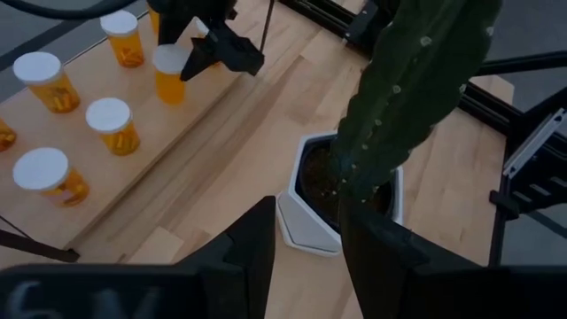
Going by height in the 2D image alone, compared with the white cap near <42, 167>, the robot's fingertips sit lower.
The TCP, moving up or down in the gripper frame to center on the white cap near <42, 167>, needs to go 44 mm down.
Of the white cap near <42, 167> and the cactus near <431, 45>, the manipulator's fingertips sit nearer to the cactus.
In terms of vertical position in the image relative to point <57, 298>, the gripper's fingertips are further up.
